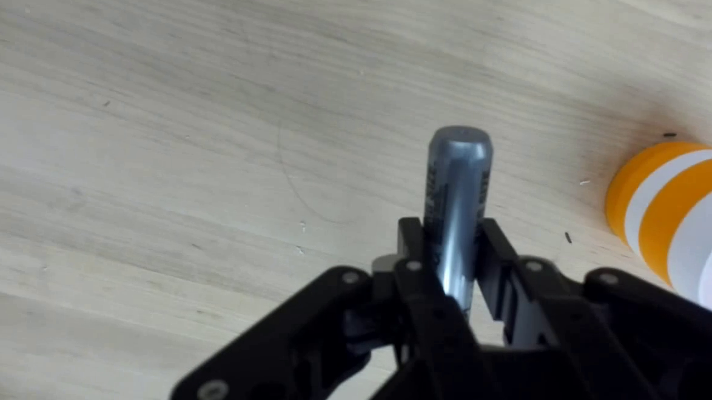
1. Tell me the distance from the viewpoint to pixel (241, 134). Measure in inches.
9.4 inches
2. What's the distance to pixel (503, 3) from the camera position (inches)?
8.4 inches
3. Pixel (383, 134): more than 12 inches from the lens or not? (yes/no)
no
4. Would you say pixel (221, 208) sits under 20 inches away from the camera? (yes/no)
yes
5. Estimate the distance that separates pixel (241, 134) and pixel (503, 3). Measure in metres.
0.147 metres
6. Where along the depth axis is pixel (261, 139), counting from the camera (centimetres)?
24.0 centimetres
